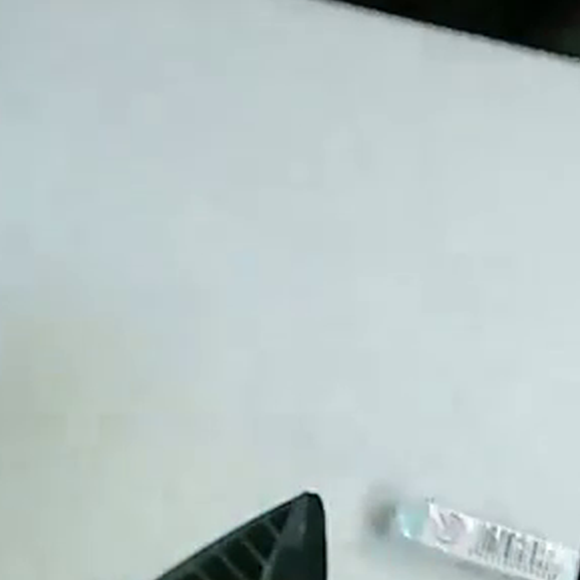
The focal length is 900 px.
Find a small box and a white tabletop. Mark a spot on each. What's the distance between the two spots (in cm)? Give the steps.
Small box: at (486, 546), depth ≈ 28.9 cm
White tabletop: at (117, 201), depth ≈ 33.1 cm
Offset in the image plane ≈ 17.6 cm
Depth offset = 33.1 - 28.9 = 4.2 cm
Straight-line distance = √(offset in the image plane² + depth offset²) = √(17.6² + 4.2²) = 18.1 cm
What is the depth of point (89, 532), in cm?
28.6
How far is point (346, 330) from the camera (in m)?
0.327
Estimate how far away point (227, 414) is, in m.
0.308
